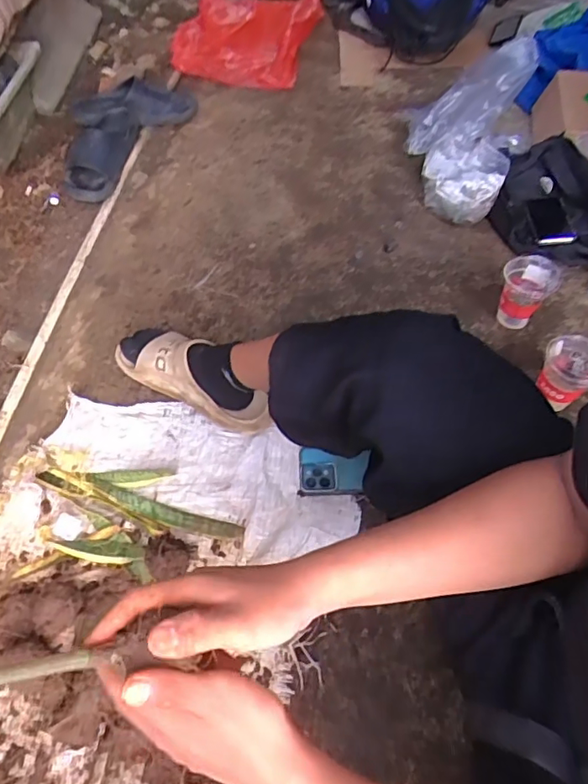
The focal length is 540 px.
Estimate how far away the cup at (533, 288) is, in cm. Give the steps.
Opposite edges: (520, 256), (520, 329)
True size ≈ 13.0 cm
Apparent size = 329 − 256 = 73 px
Depth = focal length × true size ÷ apparent size = 540 × 13.0 ÷ 73 = 96.2 cm
